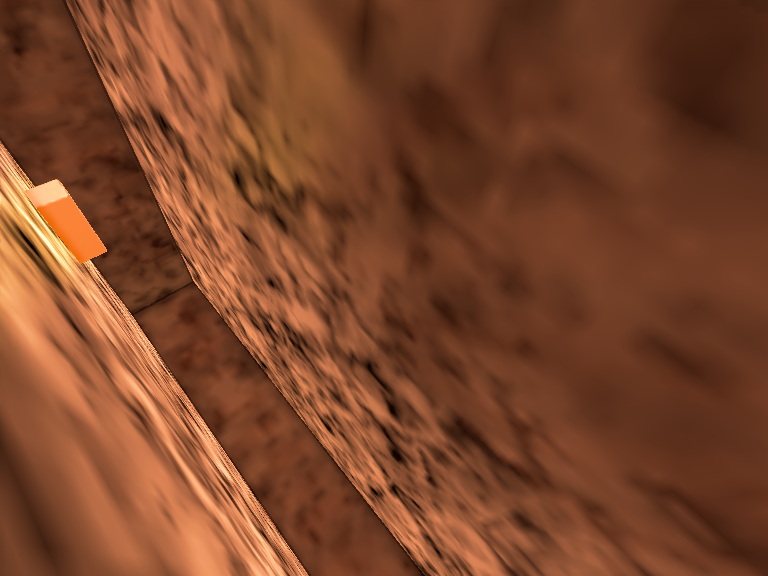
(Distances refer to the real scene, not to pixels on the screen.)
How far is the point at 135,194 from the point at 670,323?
56.8 centimetres

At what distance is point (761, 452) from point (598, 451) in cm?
4.8

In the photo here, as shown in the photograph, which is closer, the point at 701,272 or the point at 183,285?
the point at 701,272

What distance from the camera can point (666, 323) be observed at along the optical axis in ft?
0.308

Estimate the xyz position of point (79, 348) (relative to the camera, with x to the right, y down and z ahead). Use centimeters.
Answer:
(-7.6, 1.5, 10.7)

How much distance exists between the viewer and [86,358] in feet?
0.351

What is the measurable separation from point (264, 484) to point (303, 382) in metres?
0.191

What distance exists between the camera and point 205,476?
18.0 cm

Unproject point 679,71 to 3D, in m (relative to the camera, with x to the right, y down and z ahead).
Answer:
(0.048, -0.035, 0.069)

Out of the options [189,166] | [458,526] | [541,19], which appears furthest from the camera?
[189,166]

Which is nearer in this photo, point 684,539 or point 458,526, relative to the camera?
point 684,539

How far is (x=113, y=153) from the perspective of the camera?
0.462 m

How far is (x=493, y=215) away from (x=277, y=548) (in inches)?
11.56

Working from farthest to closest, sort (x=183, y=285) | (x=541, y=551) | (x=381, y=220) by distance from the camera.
1. (x=183, y=285)
2. (x=541, y=551)
3. (x=381, y=220)

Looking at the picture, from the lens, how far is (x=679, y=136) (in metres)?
0.073

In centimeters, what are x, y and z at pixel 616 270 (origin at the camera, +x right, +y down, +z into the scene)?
(5.3, -0.4, 9.6)

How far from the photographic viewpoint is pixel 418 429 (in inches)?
9.91

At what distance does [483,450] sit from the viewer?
0.199 meters

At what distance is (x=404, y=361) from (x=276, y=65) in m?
0.141

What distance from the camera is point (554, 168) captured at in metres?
0.095

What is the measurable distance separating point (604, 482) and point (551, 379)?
0.042 meters

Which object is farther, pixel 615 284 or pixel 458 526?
pixel 458 526

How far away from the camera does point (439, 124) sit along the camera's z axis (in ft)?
0.372
